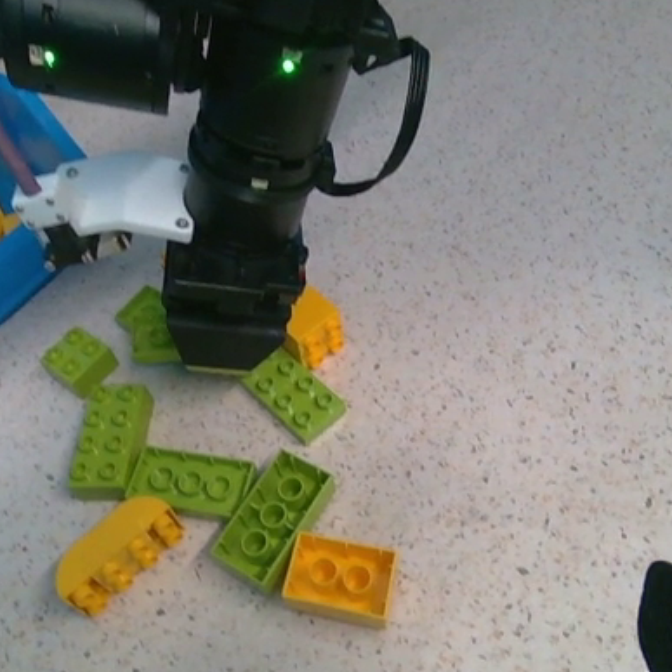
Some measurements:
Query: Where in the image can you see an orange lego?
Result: column 341, row 575
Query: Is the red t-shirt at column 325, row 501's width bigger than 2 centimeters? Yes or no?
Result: not in frame
